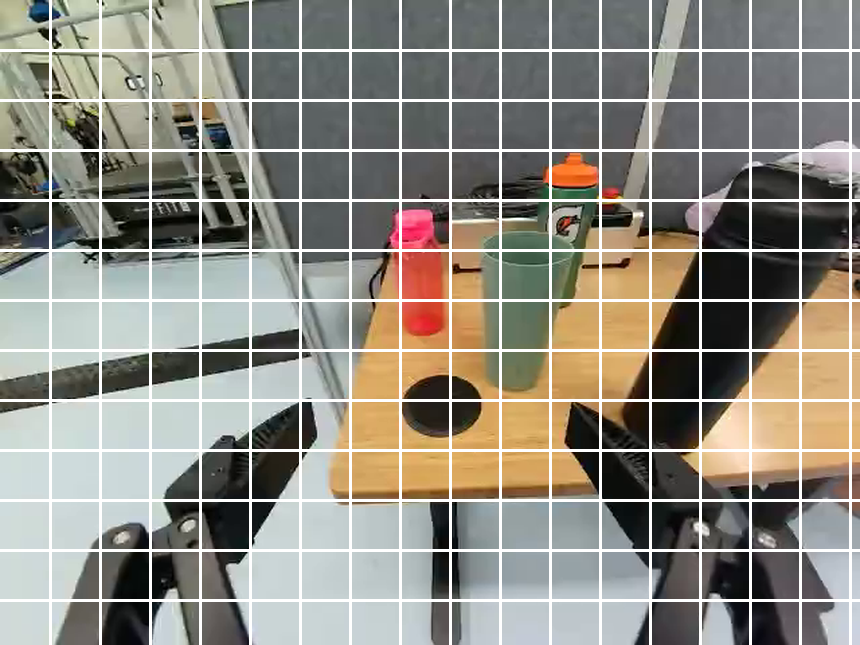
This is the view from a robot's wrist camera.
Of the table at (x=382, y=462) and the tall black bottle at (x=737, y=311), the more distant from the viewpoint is the table.
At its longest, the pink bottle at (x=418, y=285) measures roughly 17.6cm.
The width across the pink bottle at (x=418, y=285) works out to 6.2cm.
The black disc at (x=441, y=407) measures 9.3cm across.
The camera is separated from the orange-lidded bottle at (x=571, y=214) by 43.2cm.
